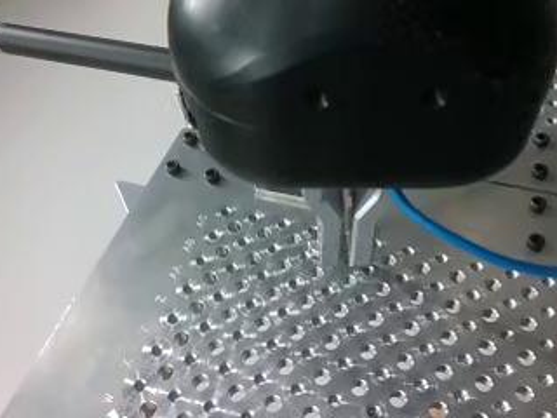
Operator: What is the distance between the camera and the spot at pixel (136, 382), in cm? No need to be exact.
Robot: 28 centimetres
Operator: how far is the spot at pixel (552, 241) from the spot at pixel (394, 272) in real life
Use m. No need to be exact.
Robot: 0.10 metres
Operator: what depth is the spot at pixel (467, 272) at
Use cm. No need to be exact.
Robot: 31 centimetres
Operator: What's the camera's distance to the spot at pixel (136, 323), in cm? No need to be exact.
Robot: 30 centimetres
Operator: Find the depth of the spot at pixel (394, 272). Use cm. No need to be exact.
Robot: 31 centimetres
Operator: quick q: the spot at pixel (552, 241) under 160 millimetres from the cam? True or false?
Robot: false
